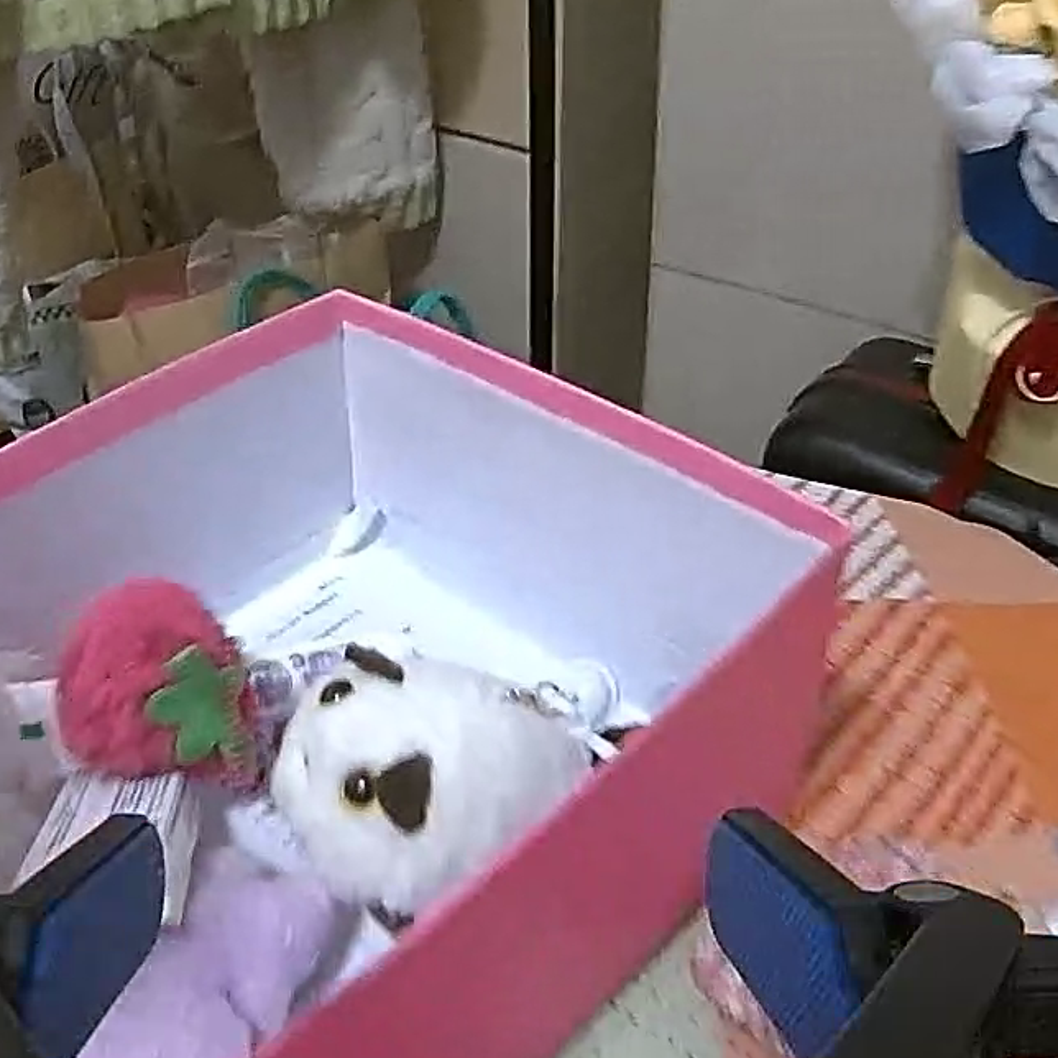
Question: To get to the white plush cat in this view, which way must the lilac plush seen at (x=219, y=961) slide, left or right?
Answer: right

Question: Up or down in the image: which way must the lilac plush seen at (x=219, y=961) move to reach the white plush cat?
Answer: up

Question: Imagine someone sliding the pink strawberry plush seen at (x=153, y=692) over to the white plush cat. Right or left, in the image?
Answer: right

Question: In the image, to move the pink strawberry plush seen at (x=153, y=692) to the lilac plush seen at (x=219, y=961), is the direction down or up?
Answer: down

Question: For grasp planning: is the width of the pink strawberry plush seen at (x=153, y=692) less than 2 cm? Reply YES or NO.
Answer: NO

